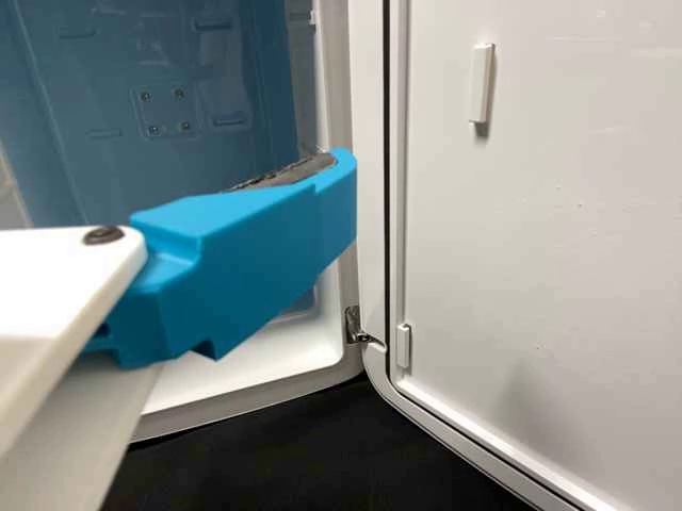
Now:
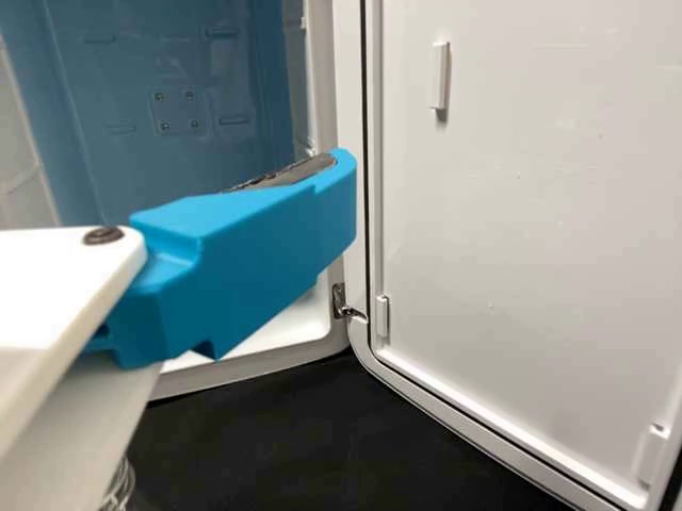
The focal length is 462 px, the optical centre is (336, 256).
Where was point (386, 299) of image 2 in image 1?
[408, 328]
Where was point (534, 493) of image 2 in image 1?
out of view
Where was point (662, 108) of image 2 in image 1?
out of view
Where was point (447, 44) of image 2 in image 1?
[491, 46]
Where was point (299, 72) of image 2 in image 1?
[308, 74]
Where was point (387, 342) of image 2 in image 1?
[408, 373]
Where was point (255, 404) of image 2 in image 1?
[263, 441]
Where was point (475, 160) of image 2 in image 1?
[524, 182]
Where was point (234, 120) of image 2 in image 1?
[229, 121]
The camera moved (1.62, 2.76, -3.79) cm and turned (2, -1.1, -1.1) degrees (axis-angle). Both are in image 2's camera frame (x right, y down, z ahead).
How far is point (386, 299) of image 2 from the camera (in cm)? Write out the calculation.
Match in image 1: (408, 328)
Lens distortion: small
Without the rotation = (408, 328) rotated by (-2, 1.1, 1.1) degrees = (416, 346)
Shift in y = 346 - 299 = 47 px
Pixels from centre = 346 - 256 = 90 px
Depth = (focal length * move down - pixels from centre * move ahead) / shift = (462 * 2.76 - 90 * (-3.79)) / 47 = (1275.12 - (-341.1)) / 47 = 1616.22 / 47 = 34.4 cm
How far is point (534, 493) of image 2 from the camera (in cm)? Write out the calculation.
Match in image 1: out of view, so can't triangulate
Depth ≈ 29.5 cm
